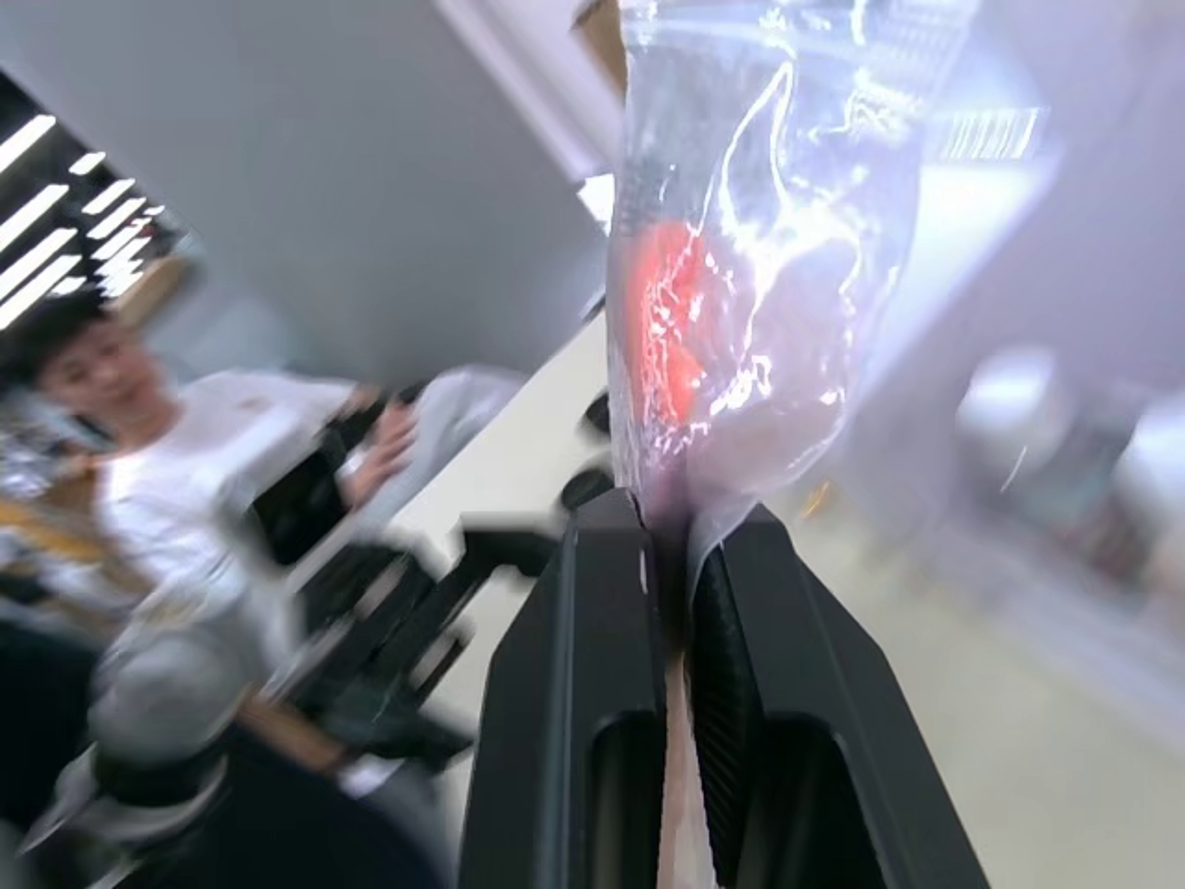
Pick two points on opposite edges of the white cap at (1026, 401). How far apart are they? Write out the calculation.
Actual size ≈ 3.1 cm
Opposite edges: (976, 443), (1056, 377)
Size in pixels = √((1056 − 976)² + (443 − 377)²) = 104 px
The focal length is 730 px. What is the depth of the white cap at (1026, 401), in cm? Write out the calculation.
Distance = focal length × actual size ÷ size in pixels = 730 × 3.1 ÷ 104 = 21.8 cm
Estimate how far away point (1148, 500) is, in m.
0.165
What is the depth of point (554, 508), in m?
0.555
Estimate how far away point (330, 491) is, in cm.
30.7
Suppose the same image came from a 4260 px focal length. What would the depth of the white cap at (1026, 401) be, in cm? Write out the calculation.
Distance = focal length × actual size ÷ size in pixels = 4260 × 3.1 ÷ 104 = 127.0 cm
